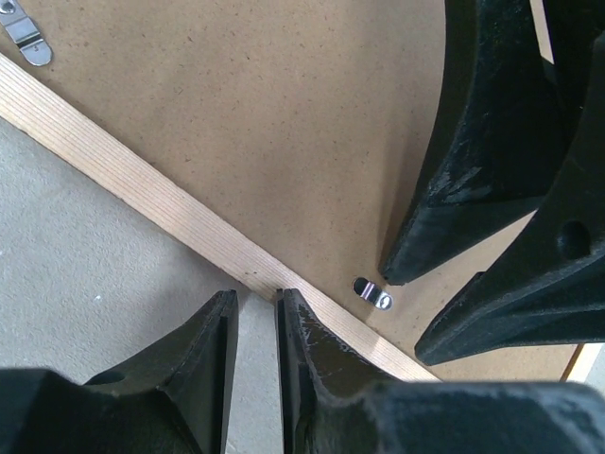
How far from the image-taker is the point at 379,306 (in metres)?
0.18

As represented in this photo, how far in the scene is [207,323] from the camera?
0.10 metres

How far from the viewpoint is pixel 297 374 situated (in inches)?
2.94

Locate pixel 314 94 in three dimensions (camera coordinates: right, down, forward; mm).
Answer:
(4, -52, 161)

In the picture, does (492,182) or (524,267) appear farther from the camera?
(492,182)

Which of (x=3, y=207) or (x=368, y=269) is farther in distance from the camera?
(x=368, y=269)

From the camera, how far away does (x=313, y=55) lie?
16.0cm

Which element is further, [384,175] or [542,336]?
[384,175]

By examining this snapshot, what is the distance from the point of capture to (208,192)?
14.6cm

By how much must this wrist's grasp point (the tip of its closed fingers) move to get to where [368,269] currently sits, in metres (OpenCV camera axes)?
(0.044, -0.008, 0.030)

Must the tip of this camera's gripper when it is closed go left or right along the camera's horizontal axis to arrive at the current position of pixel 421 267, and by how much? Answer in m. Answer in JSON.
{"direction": "right", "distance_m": 0.064}

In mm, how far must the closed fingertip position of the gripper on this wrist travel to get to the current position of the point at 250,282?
7

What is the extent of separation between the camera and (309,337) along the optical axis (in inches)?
3.80

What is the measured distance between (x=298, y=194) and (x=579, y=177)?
9.6cm

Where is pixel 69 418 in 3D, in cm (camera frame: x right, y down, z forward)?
(-2.2, 1.8, 3.7)

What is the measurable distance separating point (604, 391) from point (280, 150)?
276mm

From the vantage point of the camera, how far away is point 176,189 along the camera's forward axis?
0.13 meters

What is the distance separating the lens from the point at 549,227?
9.6 centimetres

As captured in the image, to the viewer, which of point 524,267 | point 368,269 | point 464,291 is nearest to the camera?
point 524,267

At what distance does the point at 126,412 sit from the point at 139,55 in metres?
0.12

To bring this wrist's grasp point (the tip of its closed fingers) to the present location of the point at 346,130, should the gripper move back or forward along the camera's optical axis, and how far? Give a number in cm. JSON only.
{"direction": "forward", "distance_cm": 2.1}

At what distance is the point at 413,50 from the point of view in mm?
180

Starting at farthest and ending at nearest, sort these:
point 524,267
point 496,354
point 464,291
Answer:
1. point 496,354
2. point 464,291
3. point 524,267

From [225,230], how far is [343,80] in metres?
0.08

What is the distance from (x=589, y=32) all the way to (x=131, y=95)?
0.418 feet

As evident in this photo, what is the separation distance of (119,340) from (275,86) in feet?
0.37

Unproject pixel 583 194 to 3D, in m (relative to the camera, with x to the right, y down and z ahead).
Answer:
(0.056, -0.007, 0.084)
